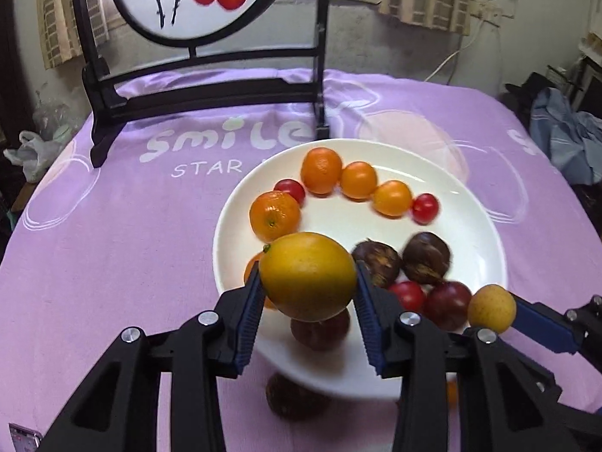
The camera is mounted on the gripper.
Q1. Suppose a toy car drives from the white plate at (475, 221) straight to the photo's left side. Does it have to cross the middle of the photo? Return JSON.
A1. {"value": "yes"}

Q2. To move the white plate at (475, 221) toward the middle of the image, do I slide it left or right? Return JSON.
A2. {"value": "left"}

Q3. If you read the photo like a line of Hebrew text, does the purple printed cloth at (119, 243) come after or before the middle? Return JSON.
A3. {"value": "after"}

